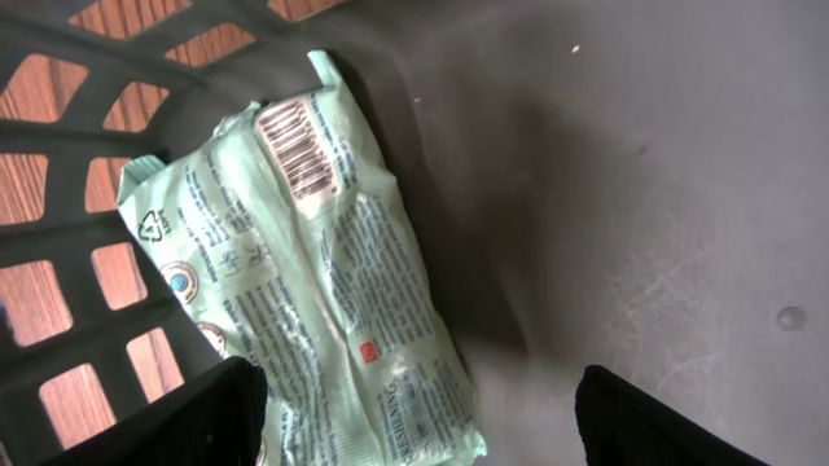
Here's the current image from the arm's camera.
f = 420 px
Question: The length of the barcode label at 283,123 is what? Roughly is fine.
Answer: ~28 mm

Question: Estimate how far from the lens the barcode label at 283,123 is. Roughly is fine.
Answer: ~110 mm

